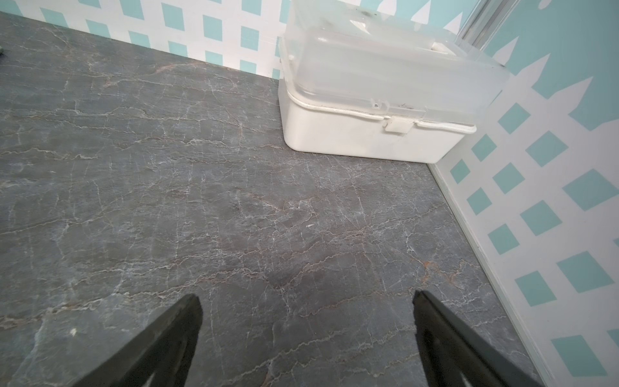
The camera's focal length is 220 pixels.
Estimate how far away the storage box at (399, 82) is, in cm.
25.8
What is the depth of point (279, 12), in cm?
35.5
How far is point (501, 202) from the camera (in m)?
0.292
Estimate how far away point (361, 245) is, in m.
0.221
